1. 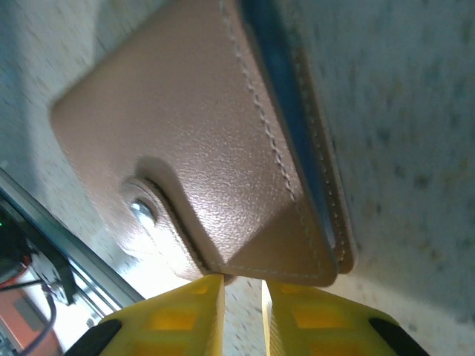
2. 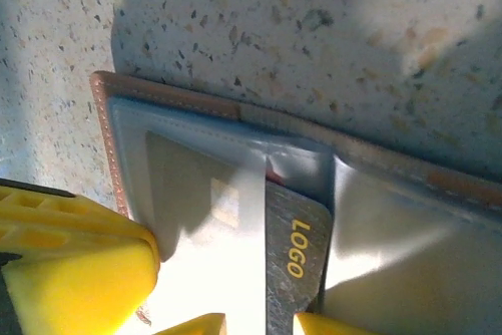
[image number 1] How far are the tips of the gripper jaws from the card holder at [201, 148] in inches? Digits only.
1.9

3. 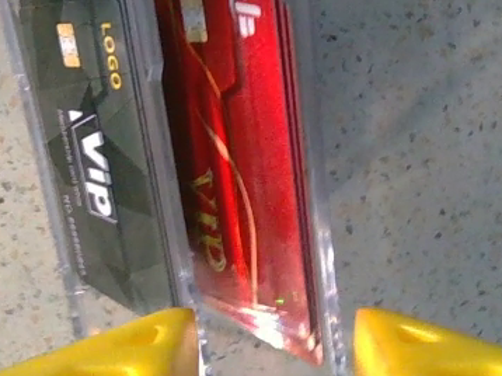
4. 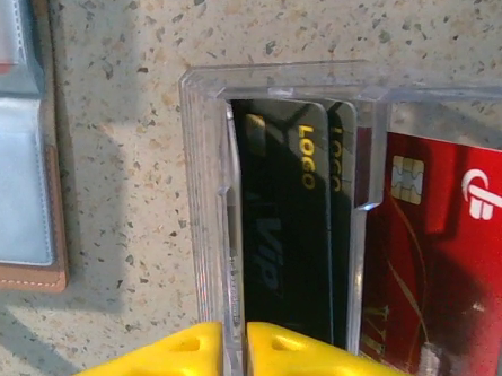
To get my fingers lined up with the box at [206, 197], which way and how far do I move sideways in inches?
left by 0.4

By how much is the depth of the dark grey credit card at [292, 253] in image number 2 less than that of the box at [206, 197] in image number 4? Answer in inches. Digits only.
2.9

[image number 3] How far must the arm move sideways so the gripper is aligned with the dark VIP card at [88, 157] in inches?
left by 1.9

